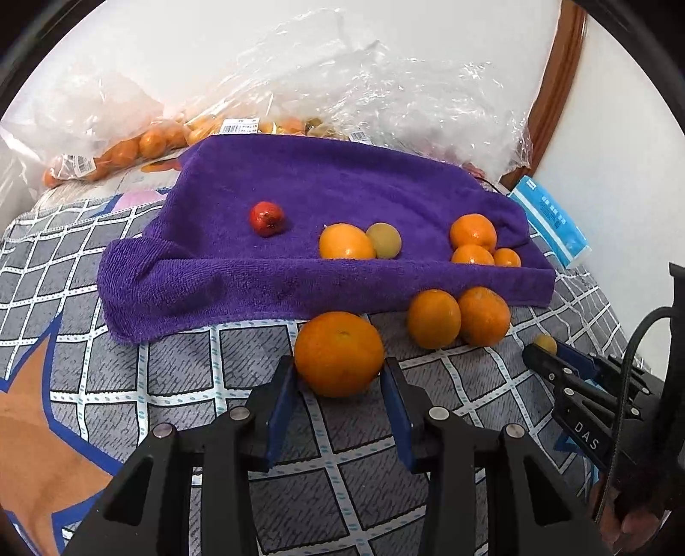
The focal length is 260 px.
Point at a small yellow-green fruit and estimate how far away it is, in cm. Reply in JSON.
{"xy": [386, 240], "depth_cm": 17.1}
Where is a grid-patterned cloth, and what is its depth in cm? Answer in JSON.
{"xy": [338, 491], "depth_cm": 8.8}
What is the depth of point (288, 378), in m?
0.099
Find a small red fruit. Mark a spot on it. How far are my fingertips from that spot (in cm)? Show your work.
Where the fingertips would meet: pixel (338, 365), depth ≈ 13.1 cm
Small red fruit: pixel (267, 217), depth ≈ 16.3 cm
Forward = object depth - fingertip depth = 16.3 - 13.1 = 3.2 cm
Right of the fingertips ≈ -4.6 cm
Down from the fingertips ≈ -8.7 cm
Distance = sqrt(forward^2 + right^2 + down^2) = sqrt(3.2^2 + (-4.6)^2 + (-8.7)^2) = 10.3 cm
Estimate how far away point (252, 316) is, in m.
0.132
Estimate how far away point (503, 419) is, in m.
0.125
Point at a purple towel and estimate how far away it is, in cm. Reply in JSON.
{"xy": [198, 267], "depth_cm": 10.4}
